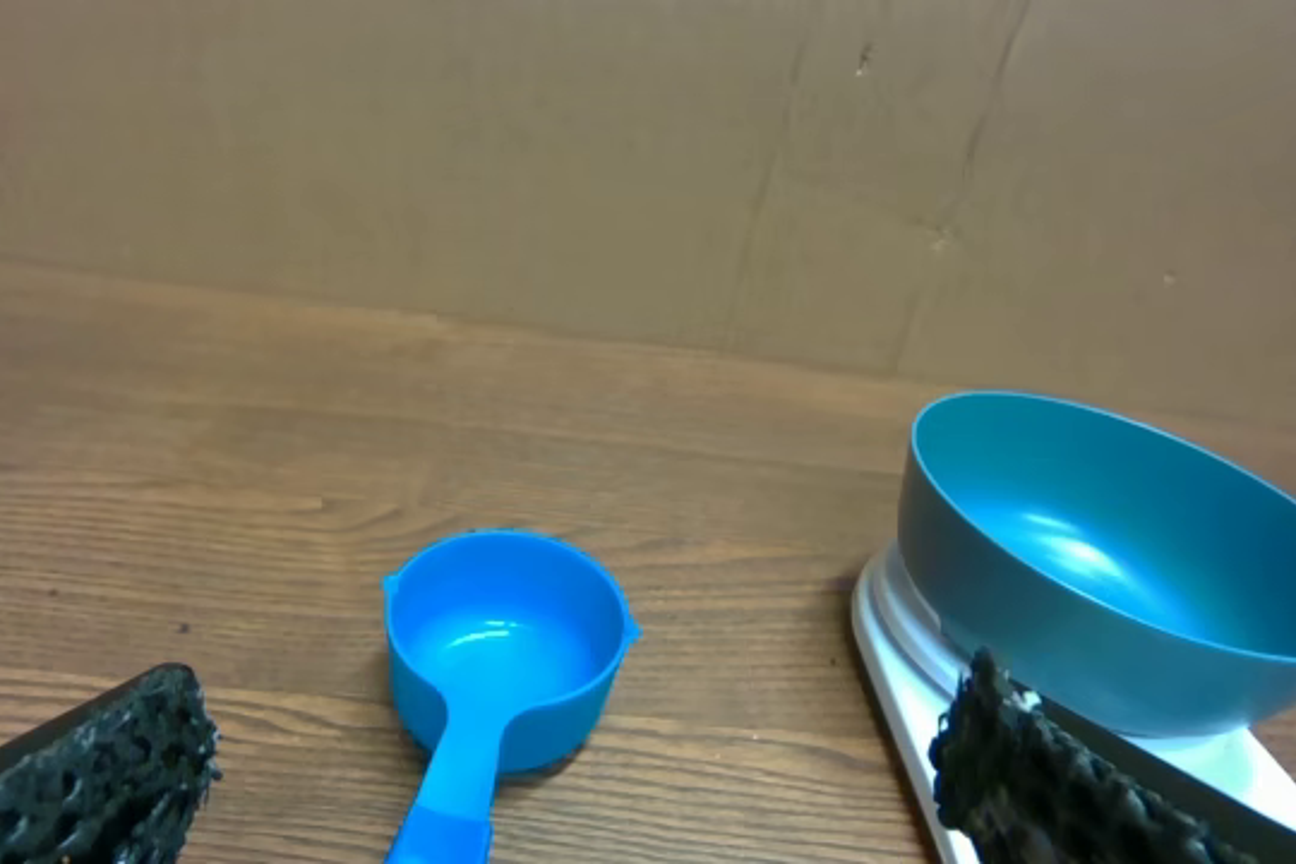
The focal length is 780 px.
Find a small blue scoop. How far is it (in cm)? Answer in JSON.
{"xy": [512, 632], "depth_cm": 31.8}
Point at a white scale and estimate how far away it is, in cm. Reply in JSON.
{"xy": [913, 661], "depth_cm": 31.7}
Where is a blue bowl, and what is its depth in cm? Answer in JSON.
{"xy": [1148, 579], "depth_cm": 35.5}
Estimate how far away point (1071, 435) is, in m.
0.372
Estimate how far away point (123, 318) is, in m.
0.531
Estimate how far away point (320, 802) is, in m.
0.255
